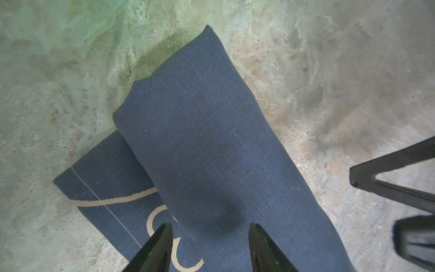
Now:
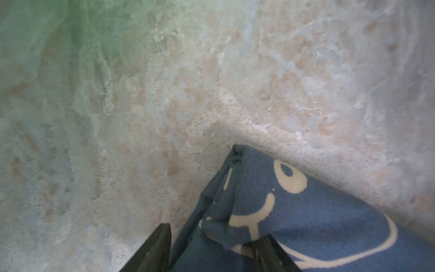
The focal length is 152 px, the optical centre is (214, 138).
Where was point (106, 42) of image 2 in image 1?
[136, 43]
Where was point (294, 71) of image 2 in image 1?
[250, 75]
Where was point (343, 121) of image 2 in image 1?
[279, 109]
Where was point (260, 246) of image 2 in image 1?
on the gripper
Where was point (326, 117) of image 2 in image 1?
[270, 106]
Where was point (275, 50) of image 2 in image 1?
[239, 62]
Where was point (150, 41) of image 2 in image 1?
[164, 46]
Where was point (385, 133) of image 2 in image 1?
[305, 119]
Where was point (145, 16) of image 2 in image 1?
[162, 32]
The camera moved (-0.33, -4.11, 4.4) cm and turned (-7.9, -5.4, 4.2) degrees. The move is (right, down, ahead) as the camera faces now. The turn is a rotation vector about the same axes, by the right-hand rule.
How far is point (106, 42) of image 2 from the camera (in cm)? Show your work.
Same point in image 1: (136, 43)
Lens distortion: small, but non-square pixels can throw off triangulation
Depth by eye ≈ 8.2 cm
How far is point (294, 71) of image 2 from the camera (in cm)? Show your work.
Same point in image 1: (250, 75)
Lens distortion: small
Without the rotation = (250, 75) rotated by (7.9, 5.4, -4.2) degrees = (263, 43)
Parallax in x = 263 - 294 = -31 px
Pixels from centre = 263 - 214 = 49 px
Depth = (focal length × move right - pixels from centre × move ahead) / parallax = (152 × (-0.33) - 49 × 4.4) / (-31) = (-50.16 - 215.6) / (-31) = -265.76 / (-31) = 8.6 cm
